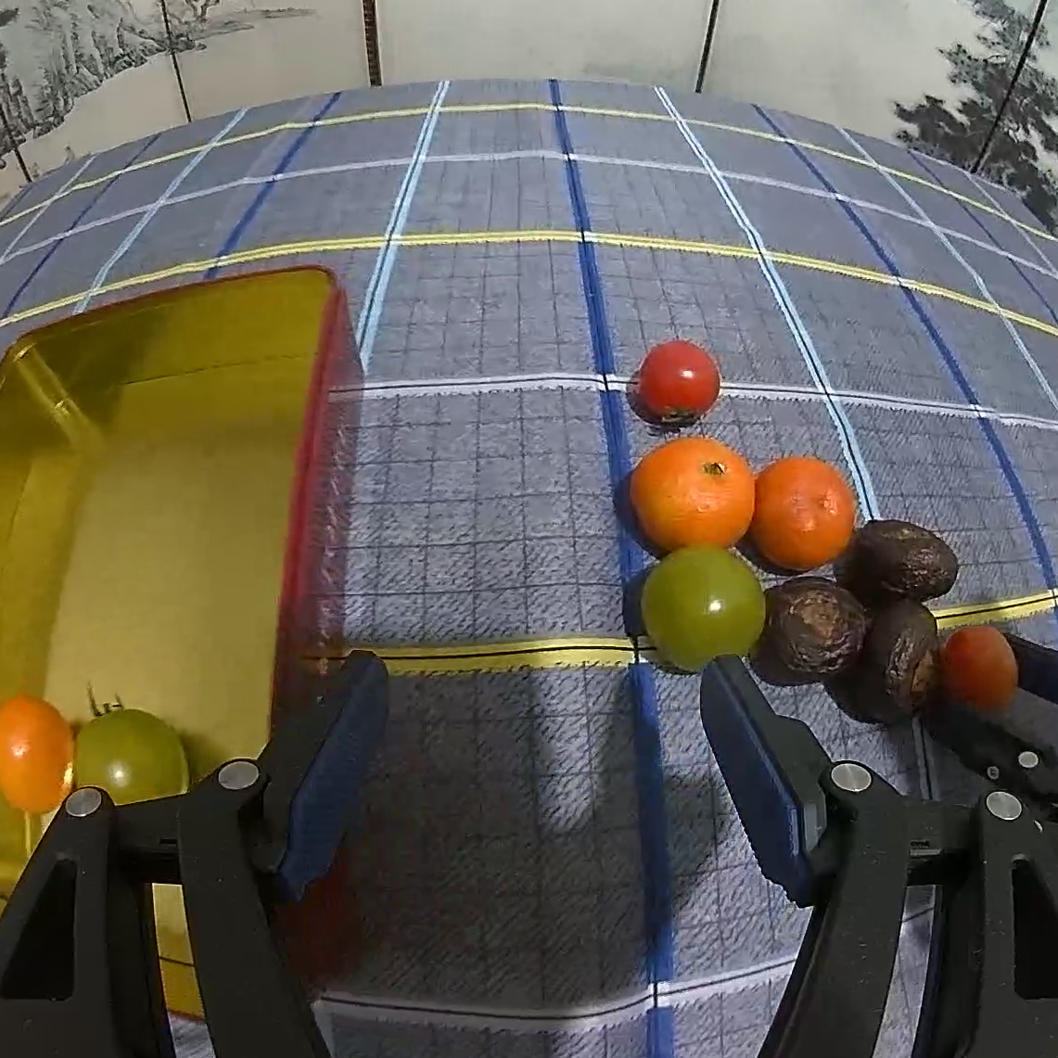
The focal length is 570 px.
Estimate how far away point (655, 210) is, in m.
0.301
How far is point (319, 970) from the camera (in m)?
0.114
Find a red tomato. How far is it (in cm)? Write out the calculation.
Pixel: (680, 377)
Edges: (638, 381), (719, 381)
Apparent span = 719 - 638 = 81 px
True span ≈ 3.0 cm
Distance = focal length × true span / apparent span = 570 × 3.0 / 81 = 21.1 cm
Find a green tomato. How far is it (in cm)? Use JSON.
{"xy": [133, 757], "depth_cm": 11.5}
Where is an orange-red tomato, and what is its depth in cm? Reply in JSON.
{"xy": [978, 669], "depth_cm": 14.1}
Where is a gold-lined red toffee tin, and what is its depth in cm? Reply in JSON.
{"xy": [105, 533], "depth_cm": 17.7}
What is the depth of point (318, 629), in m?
0.142
